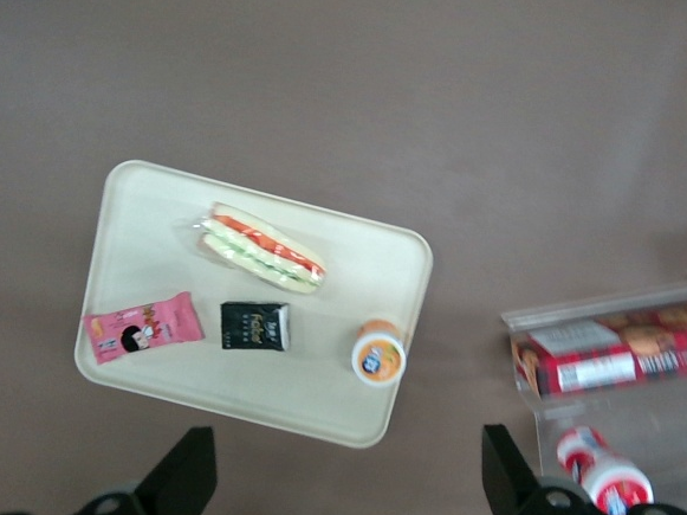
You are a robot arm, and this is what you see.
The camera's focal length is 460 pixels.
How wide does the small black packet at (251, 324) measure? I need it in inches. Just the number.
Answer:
2.0
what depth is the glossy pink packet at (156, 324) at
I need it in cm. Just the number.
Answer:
50.2
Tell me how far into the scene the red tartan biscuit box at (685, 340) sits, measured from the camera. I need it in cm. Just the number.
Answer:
42.6
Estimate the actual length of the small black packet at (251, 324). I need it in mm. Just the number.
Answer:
74
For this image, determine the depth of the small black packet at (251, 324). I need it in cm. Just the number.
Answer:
51.0
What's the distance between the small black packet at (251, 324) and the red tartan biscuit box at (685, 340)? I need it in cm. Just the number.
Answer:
44.0
